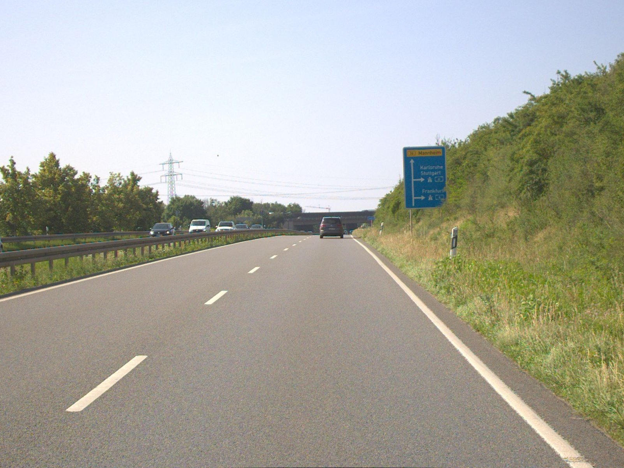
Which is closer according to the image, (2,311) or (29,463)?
(29,463)

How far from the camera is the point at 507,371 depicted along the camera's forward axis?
1308cm

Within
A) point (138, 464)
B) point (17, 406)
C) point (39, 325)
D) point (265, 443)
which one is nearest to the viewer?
point (138, 464)

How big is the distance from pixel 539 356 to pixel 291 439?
526 centimetres

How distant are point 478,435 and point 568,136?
31216 mm

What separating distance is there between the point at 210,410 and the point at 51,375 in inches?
103

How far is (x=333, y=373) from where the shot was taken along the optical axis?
12.9 m

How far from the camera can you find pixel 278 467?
799cm

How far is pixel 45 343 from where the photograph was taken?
51.1 ft

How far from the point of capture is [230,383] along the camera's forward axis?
1199cm

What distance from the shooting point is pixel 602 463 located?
27.0 ft

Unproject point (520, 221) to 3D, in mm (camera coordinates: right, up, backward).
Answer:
(6801, 409, -43430)

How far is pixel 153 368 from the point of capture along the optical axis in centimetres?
1306

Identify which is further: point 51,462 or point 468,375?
point 468,375

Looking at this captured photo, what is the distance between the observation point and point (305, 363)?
44.8 ft

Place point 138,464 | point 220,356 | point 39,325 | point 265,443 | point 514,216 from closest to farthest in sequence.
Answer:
point 138,464 → point 265,443 → point 220,356 → point 39,325 → point 514,216

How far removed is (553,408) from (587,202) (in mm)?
25244

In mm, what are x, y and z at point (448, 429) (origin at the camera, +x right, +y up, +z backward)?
(972, -1384, -9502)

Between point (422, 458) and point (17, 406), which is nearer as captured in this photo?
point (422, 458)

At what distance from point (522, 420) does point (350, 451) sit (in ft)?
5.94

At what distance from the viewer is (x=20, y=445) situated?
8.78m

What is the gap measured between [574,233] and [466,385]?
73.5 feet

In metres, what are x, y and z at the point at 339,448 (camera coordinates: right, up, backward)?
(0.18, -1.38, -8.67)
